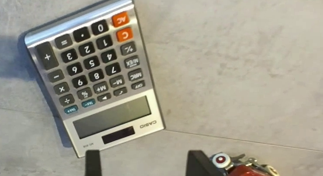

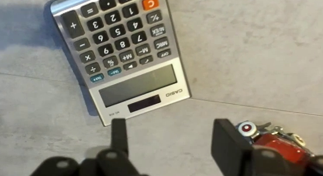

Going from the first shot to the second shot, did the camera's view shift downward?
Yes.
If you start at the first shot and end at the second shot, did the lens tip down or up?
Down.
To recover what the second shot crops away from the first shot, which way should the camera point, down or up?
Up.
